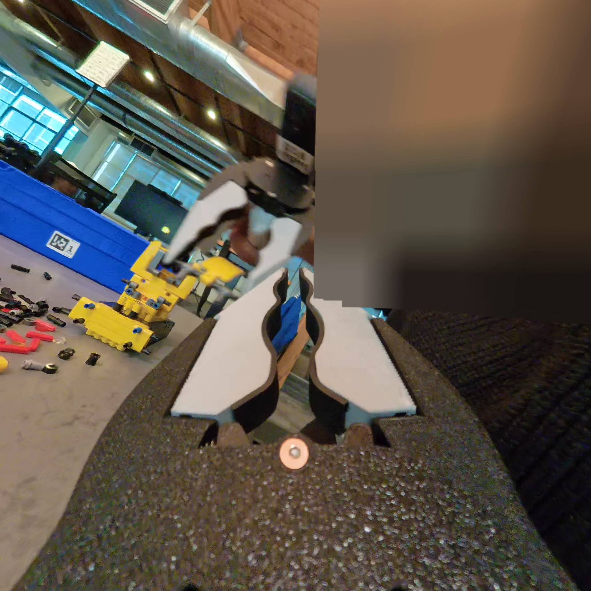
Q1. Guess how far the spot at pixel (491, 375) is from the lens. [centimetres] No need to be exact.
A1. approx. 15 centimetres

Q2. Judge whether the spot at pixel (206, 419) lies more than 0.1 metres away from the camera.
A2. nope

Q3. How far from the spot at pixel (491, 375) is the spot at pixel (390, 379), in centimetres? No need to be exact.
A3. approx. 13 centimetres

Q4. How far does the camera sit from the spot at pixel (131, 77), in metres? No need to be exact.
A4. approx. 4.33 metres

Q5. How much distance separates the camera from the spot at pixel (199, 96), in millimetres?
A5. approx. 4003 millimetres

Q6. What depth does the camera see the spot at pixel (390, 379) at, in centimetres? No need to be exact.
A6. approx. 7 centimetres

